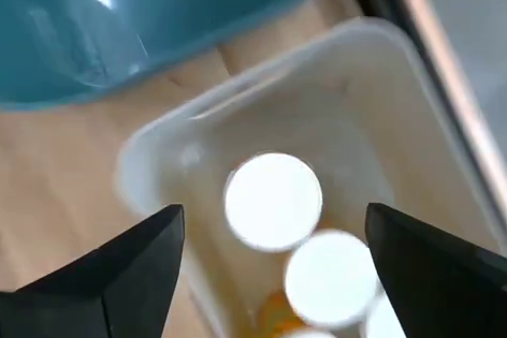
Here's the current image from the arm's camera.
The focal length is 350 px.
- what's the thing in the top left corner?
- Part of a plastic bin or tub
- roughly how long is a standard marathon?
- About 42.2 km
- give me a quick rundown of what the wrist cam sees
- A translucent plastic bin sits on a light wooden surface, holding several containers with round white tops, at least one with an orange body. Part of a teal container shows at the upper left, and two black gripper fingers reach in from the bottom corners. The image is fairly blurry.
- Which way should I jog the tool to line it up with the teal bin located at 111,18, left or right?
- Left, judging by the image.
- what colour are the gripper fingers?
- Black
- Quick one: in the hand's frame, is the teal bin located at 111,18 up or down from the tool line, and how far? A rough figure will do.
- Looks like 6 cm up.
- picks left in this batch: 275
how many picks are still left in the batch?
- There are 275 picks left in the batch.
